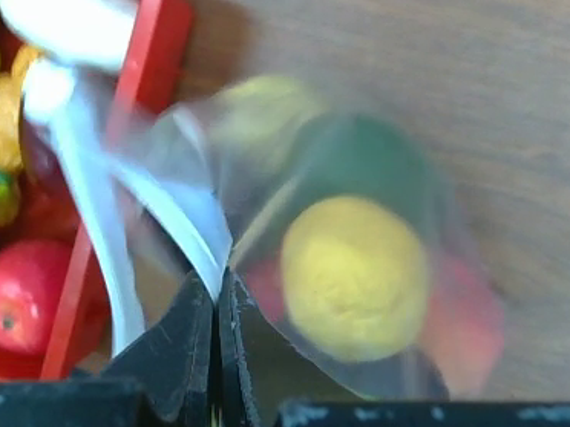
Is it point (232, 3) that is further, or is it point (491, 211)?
point (232, 3)

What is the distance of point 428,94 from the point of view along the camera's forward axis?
1.179ft

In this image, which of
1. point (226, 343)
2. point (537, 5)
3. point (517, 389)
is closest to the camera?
point (226, 343)

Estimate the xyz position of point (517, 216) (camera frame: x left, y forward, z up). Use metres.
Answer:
(-0.130, 0.354, -0.002)

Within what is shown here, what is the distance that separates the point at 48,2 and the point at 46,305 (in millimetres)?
190

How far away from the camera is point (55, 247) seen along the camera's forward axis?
0.395 meters

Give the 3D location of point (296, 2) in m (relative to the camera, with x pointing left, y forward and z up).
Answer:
(-0.007, 0.374, 0.131)

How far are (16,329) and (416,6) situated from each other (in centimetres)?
31.4

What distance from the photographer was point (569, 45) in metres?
0.337

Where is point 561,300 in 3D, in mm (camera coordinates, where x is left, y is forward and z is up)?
(-154, 353, -49)

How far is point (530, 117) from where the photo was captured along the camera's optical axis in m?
0.346

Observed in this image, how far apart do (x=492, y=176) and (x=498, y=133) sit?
0.080 feet

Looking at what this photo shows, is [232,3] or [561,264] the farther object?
[232,3]

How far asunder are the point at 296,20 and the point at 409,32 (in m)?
0.069

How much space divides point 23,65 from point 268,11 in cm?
17.0

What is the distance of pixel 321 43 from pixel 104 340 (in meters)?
0.259

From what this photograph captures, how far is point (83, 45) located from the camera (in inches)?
14.09

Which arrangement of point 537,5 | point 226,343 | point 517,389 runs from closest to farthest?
point 226,343 → point 537,5 → point 517,389

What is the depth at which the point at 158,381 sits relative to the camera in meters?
0.080

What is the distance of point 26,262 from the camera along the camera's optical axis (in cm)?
37.7

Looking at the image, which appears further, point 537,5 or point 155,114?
point 155,114

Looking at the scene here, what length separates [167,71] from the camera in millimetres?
377

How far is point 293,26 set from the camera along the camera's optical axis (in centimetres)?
37.6
